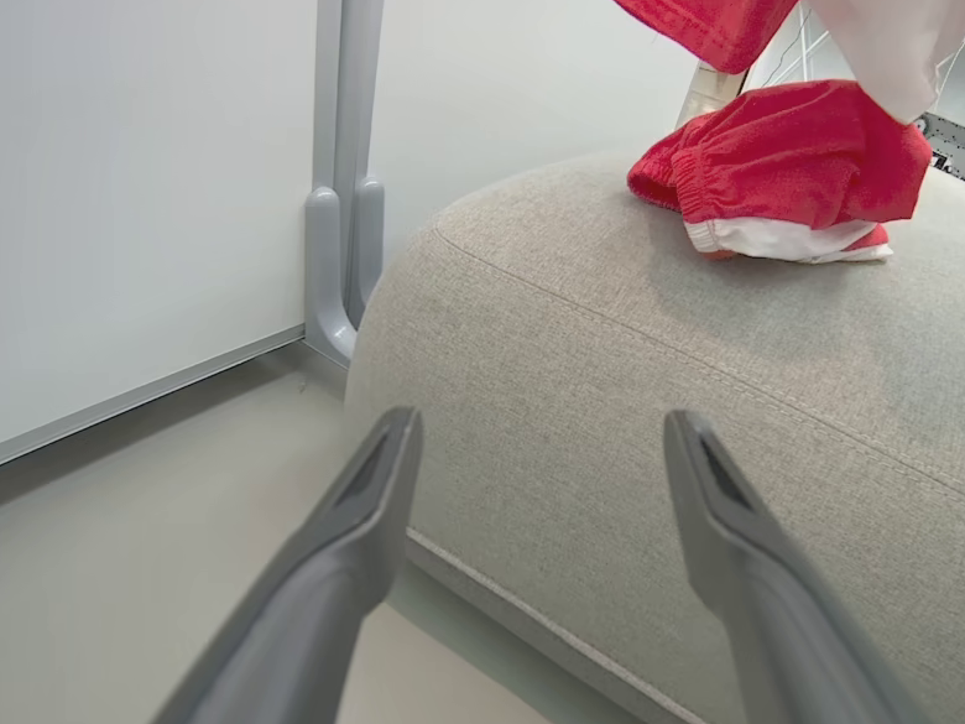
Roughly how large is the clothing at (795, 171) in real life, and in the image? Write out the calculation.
Physical size ≈ 17.2 cm
Opposite edges: (630, 171), (924, 171)
Apparent size = 924 - 630 = 294 px
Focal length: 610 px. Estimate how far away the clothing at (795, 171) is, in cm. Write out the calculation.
Depth = focal length × physical size / apparent size = 610 × 17.2 / 294 = 35.7 cm
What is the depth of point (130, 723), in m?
0.402
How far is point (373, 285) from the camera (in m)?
0.743
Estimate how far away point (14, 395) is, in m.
0.457
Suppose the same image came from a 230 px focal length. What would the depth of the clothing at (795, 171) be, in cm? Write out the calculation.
Depth = focal length × physical size / apparent size = 230 × 17.2 / 294 = 13.5 cm
